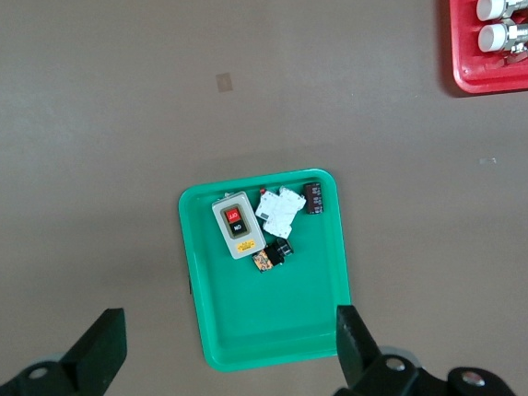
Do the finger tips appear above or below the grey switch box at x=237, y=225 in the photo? below
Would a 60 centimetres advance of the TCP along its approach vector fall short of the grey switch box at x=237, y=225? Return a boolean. false
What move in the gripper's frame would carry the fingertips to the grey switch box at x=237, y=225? left 1.9 centimetres; down 4.7 centimetres; forward 40.1 centimetres
